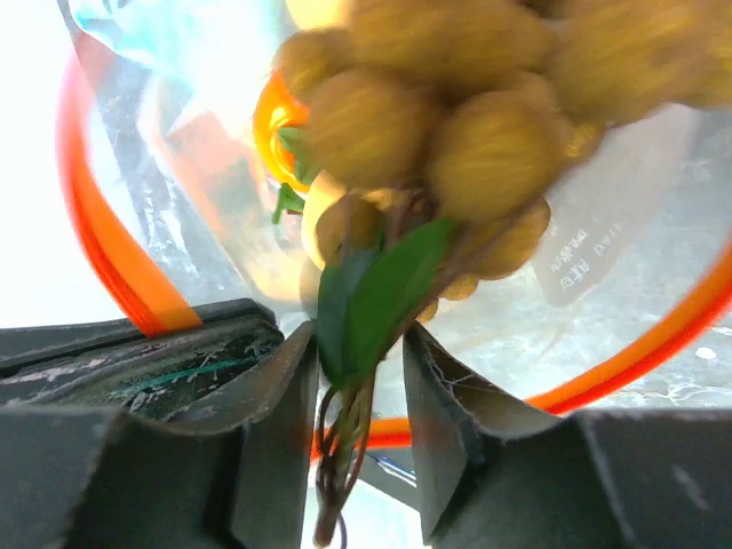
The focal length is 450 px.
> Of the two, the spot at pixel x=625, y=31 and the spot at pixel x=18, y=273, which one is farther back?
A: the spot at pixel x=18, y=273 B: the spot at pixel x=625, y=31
A
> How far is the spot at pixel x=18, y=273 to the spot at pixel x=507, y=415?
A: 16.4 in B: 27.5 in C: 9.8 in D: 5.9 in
B
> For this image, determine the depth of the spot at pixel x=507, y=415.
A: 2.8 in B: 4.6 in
A
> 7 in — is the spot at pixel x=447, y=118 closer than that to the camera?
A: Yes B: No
A
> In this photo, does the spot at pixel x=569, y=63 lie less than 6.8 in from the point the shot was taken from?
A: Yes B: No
A
